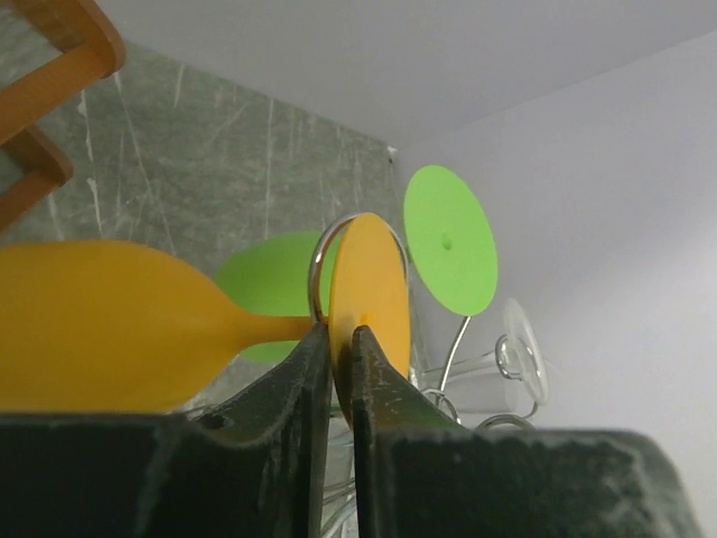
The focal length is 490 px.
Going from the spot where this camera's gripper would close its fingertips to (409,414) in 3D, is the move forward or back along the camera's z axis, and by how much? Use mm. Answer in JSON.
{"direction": "back", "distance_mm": 70}

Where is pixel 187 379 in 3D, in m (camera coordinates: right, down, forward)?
(-0.058, 0.037, 0.163)

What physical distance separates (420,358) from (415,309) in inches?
3.60

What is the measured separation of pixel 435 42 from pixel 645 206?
43.5cm

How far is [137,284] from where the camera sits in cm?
16.4

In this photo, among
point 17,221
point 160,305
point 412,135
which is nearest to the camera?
point 160,305

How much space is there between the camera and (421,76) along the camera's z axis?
72.0 cm

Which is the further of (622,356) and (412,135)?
(412,135)

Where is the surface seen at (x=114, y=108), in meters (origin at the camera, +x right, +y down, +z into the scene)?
(-0.243, -0.160, 0.482)

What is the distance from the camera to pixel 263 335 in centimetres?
16.7

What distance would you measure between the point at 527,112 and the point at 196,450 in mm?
937

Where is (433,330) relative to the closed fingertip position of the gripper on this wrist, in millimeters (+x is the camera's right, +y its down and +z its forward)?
(155, 104, 818)

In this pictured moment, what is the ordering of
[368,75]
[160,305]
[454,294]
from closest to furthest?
[160,305] < [454,294] < [368,75]

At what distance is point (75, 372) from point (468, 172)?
0.86 m

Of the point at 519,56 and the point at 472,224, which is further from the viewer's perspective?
the point at 519,56

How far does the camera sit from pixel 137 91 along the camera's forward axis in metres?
0.51

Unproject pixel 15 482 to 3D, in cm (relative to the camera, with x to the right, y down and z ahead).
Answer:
(-2.2, 1.4, 3.1)

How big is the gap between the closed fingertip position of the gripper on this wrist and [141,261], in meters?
0.08

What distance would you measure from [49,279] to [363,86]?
2.078ft

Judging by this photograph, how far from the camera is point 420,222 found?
221mm

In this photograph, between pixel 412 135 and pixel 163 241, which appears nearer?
pixel 163 241

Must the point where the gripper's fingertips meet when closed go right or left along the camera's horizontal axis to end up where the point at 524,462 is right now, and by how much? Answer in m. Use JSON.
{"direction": "right", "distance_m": 0.016}

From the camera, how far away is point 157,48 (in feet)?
1.76

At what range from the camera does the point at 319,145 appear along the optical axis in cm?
77.0

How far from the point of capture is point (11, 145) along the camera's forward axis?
0.38 m

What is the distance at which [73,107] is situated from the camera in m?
0.45

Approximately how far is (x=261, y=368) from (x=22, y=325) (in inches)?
17.01
